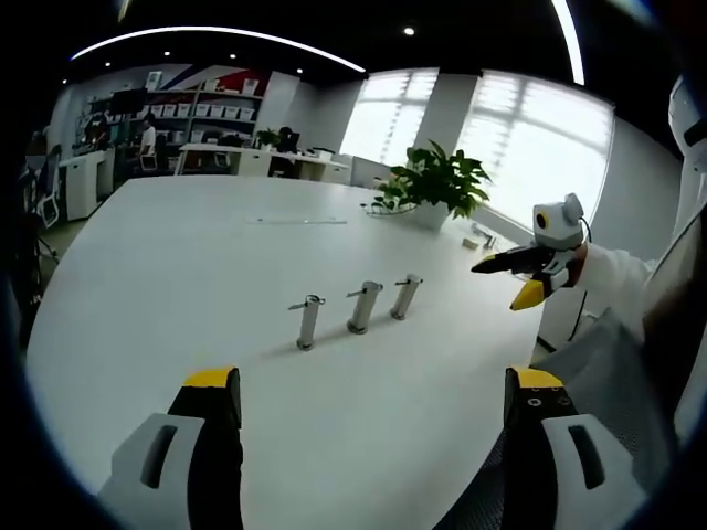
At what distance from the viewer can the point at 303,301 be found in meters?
0.298

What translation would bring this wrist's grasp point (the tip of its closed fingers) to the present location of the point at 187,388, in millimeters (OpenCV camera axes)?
(-76, -11, -52)

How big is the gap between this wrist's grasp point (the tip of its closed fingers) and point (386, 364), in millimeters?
139

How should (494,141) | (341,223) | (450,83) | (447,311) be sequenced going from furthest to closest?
1. (450,83)
2. (494,141)
3. (341,223)
4. (447,311)

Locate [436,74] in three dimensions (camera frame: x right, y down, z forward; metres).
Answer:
(0.991, -2.798, 2.368)

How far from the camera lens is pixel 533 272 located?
29.2 centimetres

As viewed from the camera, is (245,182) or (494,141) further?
(494,141)

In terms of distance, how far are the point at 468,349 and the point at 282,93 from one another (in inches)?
229.30

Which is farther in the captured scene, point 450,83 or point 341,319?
point 450,83

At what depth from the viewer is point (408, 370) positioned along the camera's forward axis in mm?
244

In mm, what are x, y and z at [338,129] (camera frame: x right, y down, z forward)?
(-581, -2765, 4011)

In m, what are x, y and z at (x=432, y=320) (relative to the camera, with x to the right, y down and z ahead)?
(0.101, 0.081, 0.348)

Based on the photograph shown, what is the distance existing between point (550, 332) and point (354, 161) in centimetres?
240.9

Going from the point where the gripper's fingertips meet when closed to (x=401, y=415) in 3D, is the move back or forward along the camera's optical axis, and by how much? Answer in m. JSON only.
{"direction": "forward", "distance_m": 0.073}

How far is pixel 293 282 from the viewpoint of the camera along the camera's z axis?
331 mm

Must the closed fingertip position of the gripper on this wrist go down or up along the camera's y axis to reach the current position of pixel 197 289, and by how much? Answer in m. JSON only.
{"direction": "up", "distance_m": 0.032}

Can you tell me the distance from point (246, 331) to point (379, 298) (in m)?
0.206

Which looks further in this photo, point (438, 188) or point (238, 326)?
point (438, 188)

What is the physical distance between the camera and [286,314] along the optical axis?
26.7 cm

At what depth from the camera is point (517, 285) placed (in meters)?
0.665

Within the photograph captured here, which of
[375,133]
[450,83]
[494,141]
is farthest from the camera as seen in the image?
[375,133]

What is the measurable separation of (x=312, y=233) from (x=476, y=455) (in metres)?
0.502

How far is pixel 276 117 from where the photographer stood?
4118 mm

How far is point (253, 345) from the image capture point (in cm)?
21.0

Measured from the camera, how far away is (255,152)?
2338 millimetres

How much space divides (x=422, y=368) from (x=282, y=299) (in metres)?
0.195

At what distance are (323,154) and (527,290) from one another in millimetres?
3825
